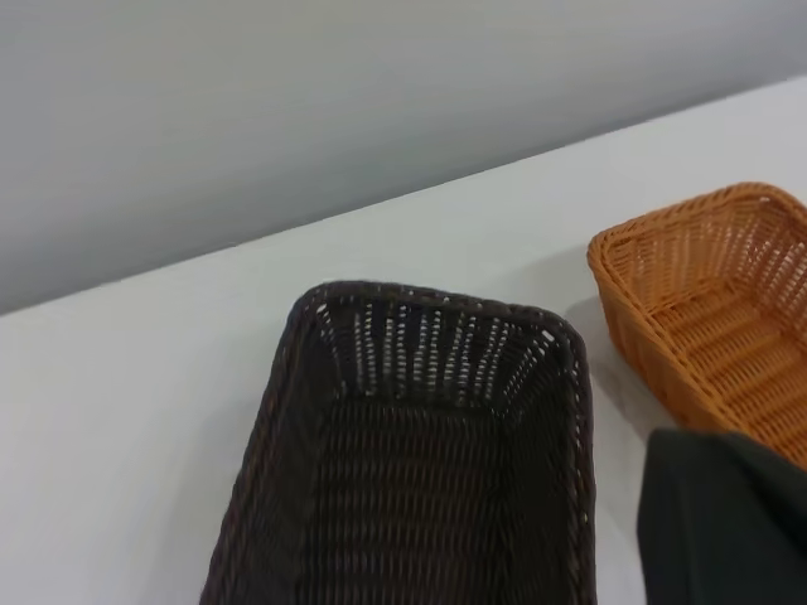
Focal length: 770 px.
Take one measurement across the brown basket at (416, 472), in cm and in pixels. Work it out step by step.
Actual size ≈ 20.8 cm
Opposite edges: (249, 443), (590, 443)
Apparent size = 590 − 249 = 341 px
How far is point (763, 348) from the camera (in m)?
0.65
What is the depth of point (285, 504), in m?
0.49
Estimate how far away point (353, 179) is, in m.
0.82
